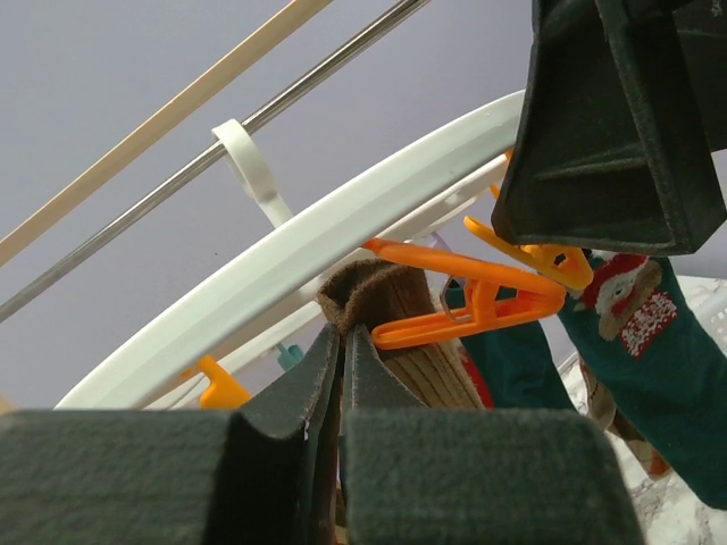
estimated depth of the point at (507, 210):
16.2 centimeters
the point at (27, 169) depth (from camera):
48.7 centimeters
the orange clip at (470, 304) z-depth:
14.4 centimeters
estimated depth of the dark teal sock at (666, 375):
27.2 centimeters
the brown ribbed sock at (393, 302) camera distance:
14.9 centimeters
